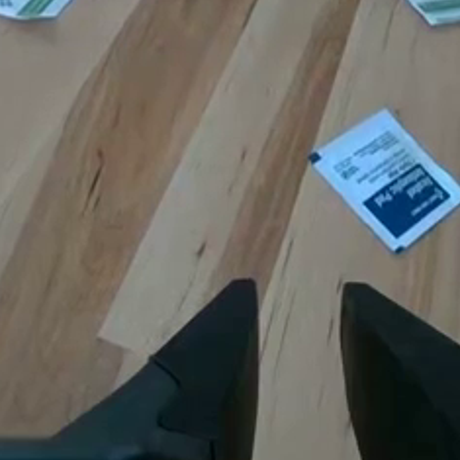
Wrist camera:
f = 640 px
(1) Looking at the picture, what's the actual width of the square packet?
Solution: 2.0 in
